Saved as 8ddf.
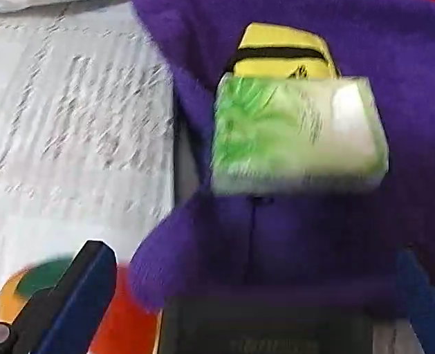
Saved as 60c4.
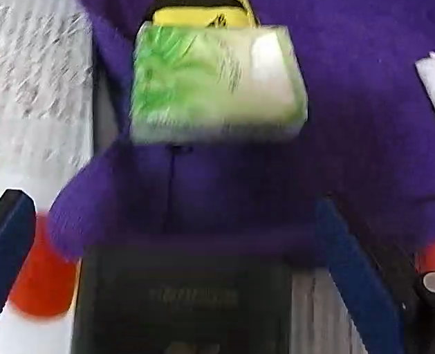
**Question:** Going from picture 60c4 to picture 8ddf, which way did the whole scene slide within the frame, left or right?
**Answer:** Right.

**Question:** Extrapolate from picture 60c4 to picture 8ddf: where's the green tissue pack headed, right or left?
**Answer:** Right.

